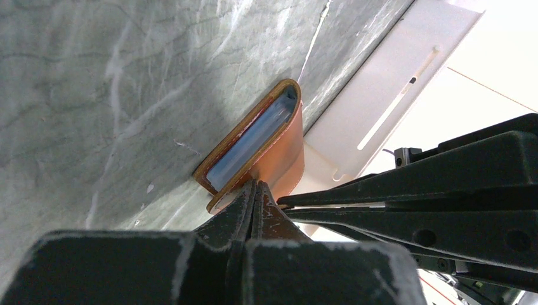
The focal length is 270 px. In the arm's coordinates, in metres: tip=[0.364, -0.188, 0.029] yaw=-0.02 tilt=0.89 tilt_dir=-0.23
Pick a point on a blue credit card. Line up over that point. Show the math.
Blue credit card: pixel (254, 143)
Spot straight below the gripper: (227, 162)
Gap right in the picture ≈ 0.012 m
Gap up in the picture ≈ 0.019 m
Picture right, in the arm's axes = (cos(yaw), sin(yaw)) = (cos(-0.02), sin(-0.02)) = (1.000, -0.020)
Picture up, in the arm's axes = (-sin(yaw), cos(yaw)) = (0.020, 1.000)
Move = gap right × picture right + gap up × picture up = 0.012 × (1.000, -0.020) + 0.019 × (0.020, 1.000) = (0.012, 0.019) m
Target = tip + move = (0.364, -0.188) + (0.012, 0.019) = (0.376, -0.169) m
Distance to move = √(0.012² + 0.019²) = 0.022 m
Lined up before the move (within 0.02 m)? 0.022 ≥ 0.02, so no
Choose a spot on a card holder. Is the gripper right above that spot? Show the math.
Card holder: pixel (284, 159)
Spot straight below the gripper: (227, 162)
Gap right in the picture ≈ 0.024 m
Gap up in the picture ≈ -0.003 m
Picture right, in the arm's axes = (cos(yaw), sin(yaw)) = (cos(-0.02), sin(-0.02)) = (1.000, -0.020)
Picture up, in the arm's axes = (-sin(yaw), cos(yaw)) = (0.020, 1.000)
Move = gap right × picture right + gap up × picture up = 0.024 × (1.000, -0.020) + (-0.003) × (0.020, 1.000) = (0.024, -0.003) m
Target = tip + move = (0.364, -0.188) + (0.024, -0.003) = (0.388, -0.191) m
Distance to move = √(0.024² + (-0.003)²) = 0.024 m
Lined up (within 0.02 m)? 0.024 ≥ 0.02, so no
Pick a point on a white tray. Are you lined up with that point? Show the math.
White tray: pixel (380, 108)
Spot straight below the gripper: (227, 162)
Gap right in the picture ≈ 0.144 m
Gap up in the picture ≈ -0.053 m, ignoring height (the point only appears above the landing spot because of the viewpoint)
Picture right, in the arm's axes = (cos(yaw), sin(yaw)) = (cos(-0.02), sin(-0.02)) = (1.000, -0.020)
Picture up, in the arm's axes = (-sin(yaw), cos(yaw)) = (0.020, 1.000)
Move = gap right × picture right + gap up × picture up = 0.144 × (1.000, -0.020) + (-0.053) × (0.020, 1.000) = (0.143, -0.056) m
Target = tip + move = (0.364, -0.188) + (0.143, -0.056) = (0.507, -0.244) m
Distance to move = √(0.143² + (-0.056)²) = 0.154 m
Lined up (within 0.02 m)? 0.154 ≥ 0.02, so no
